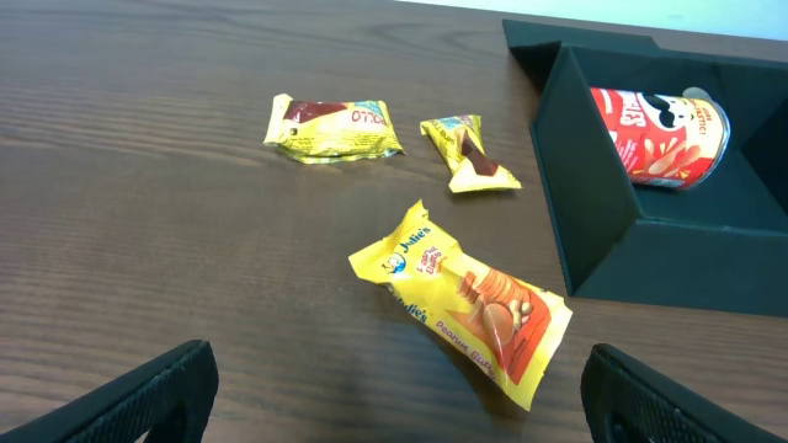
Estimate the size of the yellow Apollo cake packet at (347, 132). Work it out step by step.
Physical size: about 9.5 cm
Endpoints: (269, 126), (394, 136)
Size in the image = sqrt((394 - 269)^2 + (136 - 126)^2) = 125 px
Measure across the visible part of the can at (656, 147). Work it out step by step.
Physical size: about 6.4 cm
Endpoints: (652, 184), (662, 95)
Size in the image = sqrt((662 - 652)^2 + (184 - 95)^2) = 90 px
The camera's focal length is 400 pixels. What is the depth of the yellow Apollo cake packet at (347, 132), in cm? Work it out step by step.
Distance = focal length * physical size / size in the image = 400 * 9.5 / 125 = 30.4 cm
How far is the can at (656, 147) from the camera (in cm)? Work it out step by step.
Distance = focal length * physical size / size in the image = 400 * 6.4 / 90 = 28.4 cm
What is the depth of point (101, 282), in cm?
23.6
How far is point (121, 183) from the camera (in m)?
0.287
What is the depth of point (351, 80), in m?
0.401
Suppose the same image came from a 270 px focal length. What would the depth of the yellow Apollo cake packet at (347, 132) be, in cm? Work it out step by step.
Distance = focal length * physical size / size in the image = 270 * 9.5 / 125 = 20.5 cm
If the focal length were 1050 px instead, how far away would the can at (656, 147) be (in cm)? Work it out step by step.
Distance = focal length * physical size / size in the image = 1050 * 6.4 / 90 = 74.7 cm
